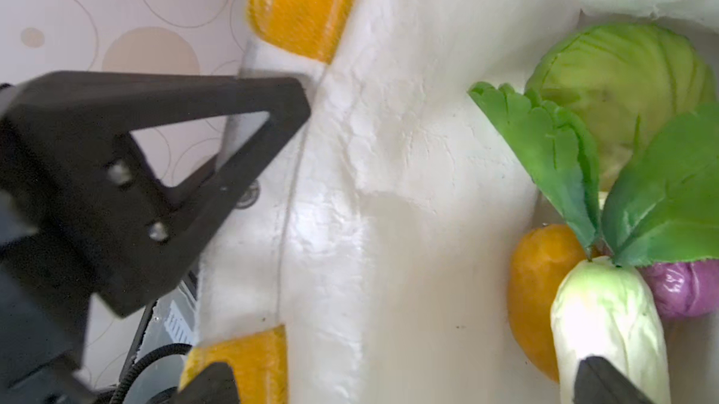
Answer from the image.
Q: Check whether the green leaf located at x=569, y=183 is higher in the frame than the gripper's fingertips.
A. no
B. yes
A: B.
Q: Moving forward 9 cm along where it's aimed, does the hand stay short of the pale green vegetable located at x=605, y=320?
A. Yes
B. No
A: B.
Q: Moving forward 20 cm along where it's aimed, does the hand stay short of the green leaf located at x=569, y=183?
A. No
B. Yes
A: A.
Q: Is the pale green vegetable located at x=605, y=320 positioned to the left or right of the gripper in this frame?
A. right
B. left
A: A.
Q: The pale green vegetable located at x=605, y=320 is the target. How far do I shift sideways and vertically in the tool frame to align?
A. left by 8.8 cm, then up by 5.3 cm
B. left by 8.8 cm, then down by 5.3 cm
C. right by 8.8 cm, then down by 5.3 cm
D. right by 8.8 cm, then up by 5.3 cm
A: C.
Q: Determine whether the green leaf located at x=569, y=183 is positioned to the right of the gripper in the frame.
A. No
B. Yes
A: B.
